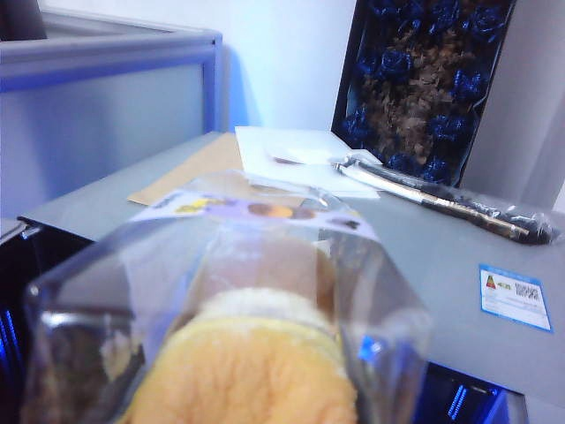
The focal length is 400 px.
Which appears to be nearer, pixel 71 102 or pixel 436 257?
pixel 436 257

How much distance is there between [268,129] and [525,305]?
395 mm

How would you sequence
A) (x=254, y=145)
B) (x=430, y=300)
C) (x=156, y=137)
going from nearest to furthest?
1. (x=430, y=300)
2. (x=254, y=145)
3. (x=156, y=137)

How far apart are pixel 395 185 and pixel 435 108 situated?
0.772ft

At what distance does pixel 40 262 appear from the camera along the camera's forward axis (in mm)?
317

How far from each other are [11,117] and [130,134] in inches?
7.57

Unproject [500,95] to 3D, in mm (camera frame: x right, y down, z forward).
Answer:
(347, -187, 660)

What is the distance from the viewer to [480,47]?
0.570 meters

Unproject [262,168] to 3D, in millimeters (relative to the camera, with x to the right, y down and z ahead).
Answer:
(-28, -47, 445)

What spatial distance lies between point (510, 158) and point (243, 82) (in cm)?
52.5

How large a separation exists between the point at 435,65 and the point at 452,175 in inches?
6.49

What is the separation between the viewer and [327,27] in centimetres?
72.8

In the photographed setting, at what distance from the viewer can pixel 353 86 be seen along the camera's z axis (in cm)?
63.4

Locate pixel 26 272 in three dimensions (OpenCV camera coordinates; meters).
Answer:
(-0.202, 0.048, 0.312)

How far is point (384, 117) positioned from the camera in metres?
0.629

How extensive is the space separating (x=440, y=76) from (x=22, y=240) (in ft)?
1.853

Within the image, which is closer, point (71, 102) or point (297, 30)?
point (71, 102)

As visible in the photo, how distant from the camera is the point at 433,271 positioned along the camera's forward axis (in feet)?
1.009

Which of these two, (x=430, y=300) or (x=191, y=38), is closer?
(x=430, y=300)

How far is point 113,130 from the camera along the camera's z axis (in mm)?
599

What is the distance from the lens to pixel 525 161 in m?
0.680

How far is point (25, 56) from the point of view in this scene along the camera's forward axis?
1.456 feet

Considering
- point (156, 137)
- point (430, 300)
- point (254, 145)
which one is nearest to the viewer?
point (430, 300)
